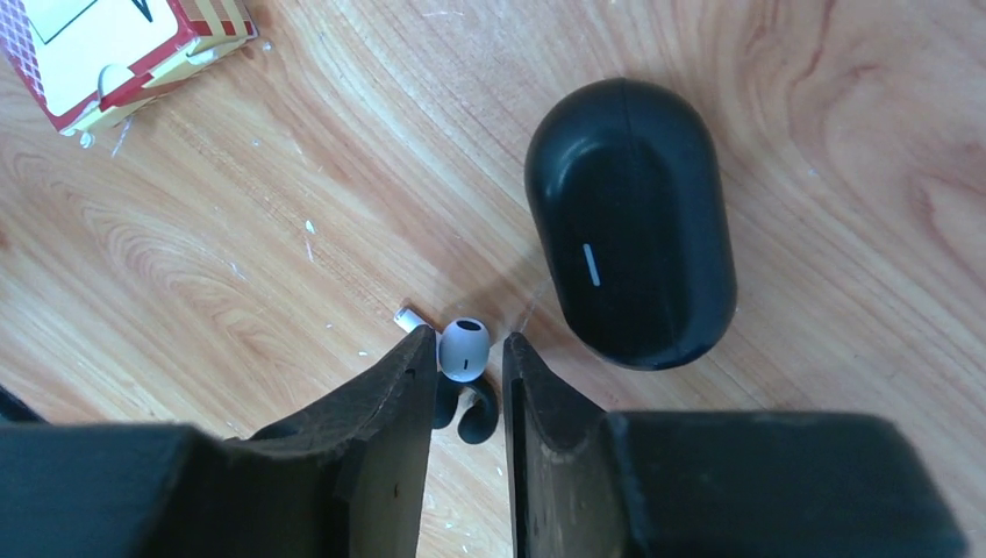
The black charging case near column 630, row 221 is roughly 4 centimetres across.
The distance between the lens and the wooden table near column 231, row 208 is 16 centimetres.
Physically, the black charging case near column 630, row 221 is about 6 centimetres in length.
The z-distance from the camera to the black charging case near column 630, row 221 is 10 centimetres.
